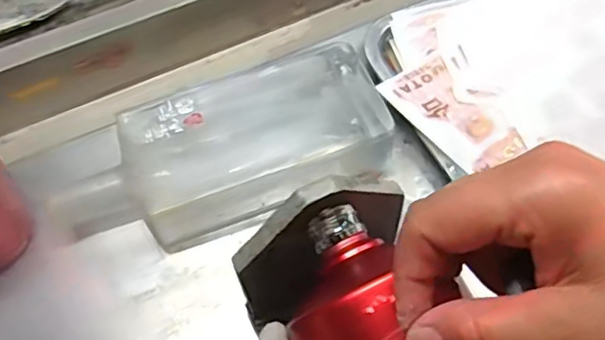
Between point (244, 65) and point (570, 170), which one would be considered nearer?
point (570, 170)

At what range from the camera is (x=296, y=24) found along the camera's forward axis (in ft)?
1.784

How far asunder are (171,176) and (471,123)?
0.218 m

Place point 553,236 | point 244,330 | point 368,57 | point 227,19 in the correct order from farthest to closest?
point 227,19, point 368,57, point 244,330, point 553,236

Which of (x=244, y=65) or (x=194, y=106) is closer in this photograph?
(x=194, y=106)

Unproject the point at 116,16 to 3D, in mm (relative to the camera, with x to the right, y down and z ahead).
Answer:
(-149, -123, 487)

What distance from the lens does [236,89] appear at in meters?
0.420

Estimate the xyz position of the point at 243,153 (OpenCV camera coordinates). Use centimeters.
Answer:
(-3.9, -1.1, 40.2)

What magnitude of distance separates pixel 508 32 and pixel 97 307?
1.210 feet

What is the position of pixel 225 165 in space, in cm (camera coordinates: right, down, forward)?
(-5.0, -0.3, 39.7)

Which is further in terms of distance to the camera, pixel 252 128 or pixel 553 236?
pixel 252 128

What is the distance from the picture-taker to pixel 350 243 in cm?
28.5

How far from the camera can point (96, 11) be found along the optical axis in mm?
485

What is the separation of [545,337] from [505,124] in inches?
10.90

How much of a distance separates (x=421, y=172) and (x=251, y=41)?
0.653ft

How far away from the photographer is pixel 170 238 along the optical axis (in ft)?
1.299

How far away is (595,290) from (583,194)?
0.095ft

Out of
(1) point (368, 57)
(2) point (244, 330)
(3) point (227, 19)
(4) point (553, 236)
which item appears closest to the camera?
(4) point (553, 236)

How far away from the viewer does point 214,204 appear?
1.284ft

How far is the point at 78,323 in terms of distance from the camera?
0.393 metres

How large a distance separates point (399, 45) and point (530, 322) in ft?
1.045

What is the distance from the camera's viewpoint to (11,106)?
1.558 ft

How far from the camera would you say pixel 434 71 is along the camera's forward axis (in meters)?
0.465
